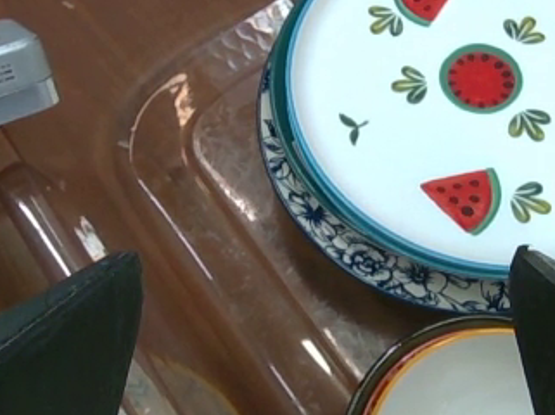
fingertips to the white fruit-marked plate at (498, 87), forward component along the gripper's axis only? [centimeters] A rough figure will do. 17 cm.
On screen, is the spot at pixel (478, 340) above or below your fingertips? Below.
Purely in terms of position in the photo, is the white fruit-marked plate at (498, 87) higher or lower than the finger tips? Higher.
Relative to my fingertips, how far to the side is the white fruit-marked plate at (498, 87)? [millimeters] Right 86 mm.
